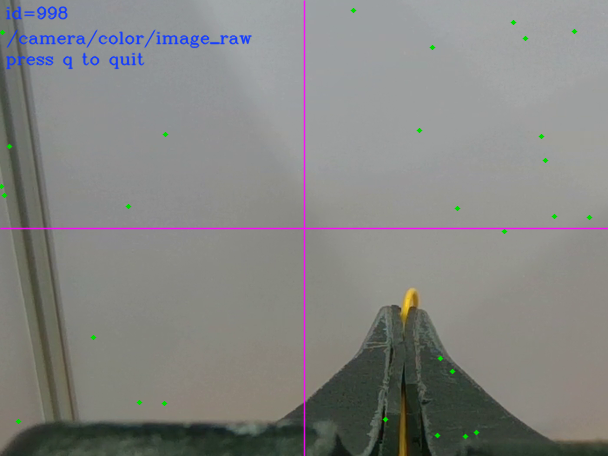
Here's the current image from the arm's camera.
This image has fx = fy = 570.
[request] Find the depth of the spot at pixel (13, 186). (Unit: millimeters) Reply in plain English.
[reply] The photo places the spot at pixel (13, 186) at a depth of 671 millimetres.
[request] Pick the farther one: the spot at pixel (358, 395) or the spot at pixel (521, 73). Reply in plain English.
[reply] Comparing how far the spot at pixel (358, 395) and the spot at pixel (521, 73) are from the camera, the farther is the spot at pixel (521, 73).
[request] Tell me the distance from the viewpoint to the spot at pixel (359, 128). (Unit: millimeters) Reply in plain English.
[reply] The depth of the spot at pixel (359, 128) is 666 millimetres.
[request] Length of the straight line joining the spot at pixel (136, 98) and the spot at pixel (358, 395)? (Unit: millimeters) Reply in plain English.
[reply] The spot at pixel (136, 98) and the spot at pixel (358, 395) sit about 617 millimetres from each other.
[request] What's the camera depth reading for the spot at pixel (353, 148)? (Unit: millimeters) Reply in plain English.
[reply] Relative to the camera, the spot at pixel (353, 148) sits at a depth of 675 millimetres.
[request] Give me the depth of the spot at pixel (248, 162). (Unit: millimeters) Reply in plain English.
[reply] In camera coordinates, the spot at pixel (248, 162) has a depth of 683 millimetres.
